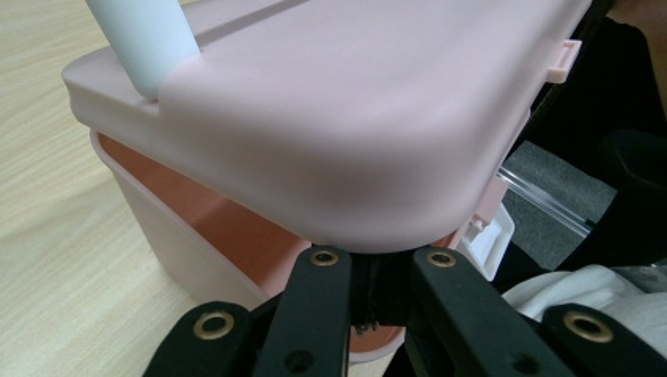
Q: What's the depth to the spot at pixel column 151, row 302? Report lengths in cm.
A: About 22.4 centimetres.
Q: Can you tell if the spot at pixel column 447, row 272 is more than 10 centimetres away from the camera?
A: No.
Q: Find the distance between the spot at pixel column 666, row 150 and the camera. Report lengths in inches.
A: Around 11.9 inches.
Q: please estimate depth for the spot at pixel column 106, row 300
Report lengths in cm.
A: The spot at pixel column 106, row 300 sits about 21.9 centimetres away.
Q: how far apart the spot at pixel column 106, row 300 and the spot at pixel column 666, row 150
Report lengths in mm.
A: Just about 464 millimetres.
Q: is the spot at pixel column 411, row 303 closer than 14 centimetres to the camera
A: Yes.
